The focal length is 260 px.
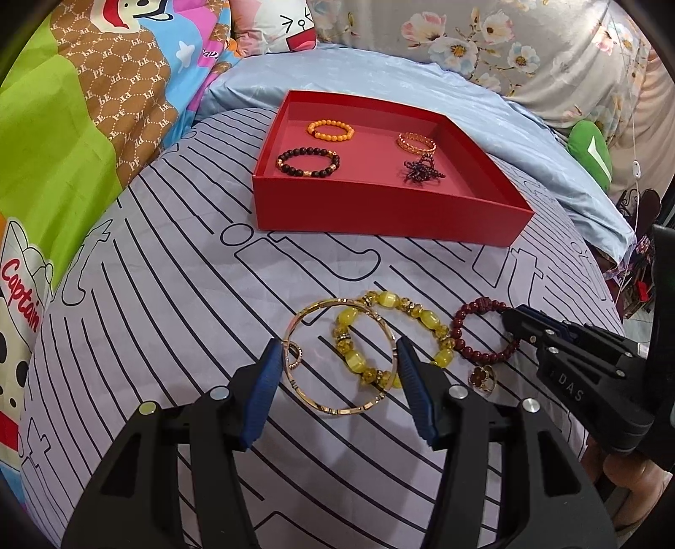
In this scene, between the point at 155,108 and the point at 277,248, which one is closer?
the point at 277,248

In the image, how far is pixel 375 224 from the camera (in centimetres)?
19.2

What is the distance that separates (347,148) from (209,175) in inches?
6.49

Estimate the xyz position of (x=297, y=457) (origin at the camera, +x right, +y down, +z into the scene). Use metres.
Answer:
(-0.020, 0.094, 0.109)

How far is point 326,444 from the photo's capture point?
0.115 meters

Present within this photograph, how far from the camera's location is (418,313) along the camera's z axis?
0.539 feet

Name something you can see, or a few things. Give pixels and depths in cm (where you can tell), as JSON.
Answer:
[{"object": "striped bed cover", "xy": [169, 296], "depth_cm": 14.8}, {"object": "small gold ring", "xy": [294, 354]}, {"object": "clover charm ring", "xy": [483, 376]}, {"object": "yellow bead bracelet", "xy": [356, 362]}]

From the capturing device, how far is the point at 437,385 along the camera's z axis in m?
0.081

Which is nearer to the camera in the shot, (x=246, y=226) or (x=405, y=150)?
(x=246, y=226)

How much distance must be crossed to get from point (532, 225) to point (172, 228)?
40.3cm

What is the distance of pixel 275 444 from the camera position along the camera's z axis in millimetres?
111

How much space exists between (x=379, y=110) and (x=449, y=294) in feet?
0.950

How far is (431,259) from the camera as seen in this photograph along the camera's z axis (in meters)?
0.198

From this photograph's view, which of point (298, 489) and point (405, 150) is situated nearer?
point (298, 489)

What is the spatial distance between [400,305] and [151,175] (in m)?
0.290

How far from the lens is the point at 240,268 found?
170 mm

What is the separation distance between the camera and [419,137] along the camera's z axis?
13.28 inches

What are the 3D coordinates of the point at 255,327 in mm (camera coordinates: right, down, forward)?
(-49, 31, 148)
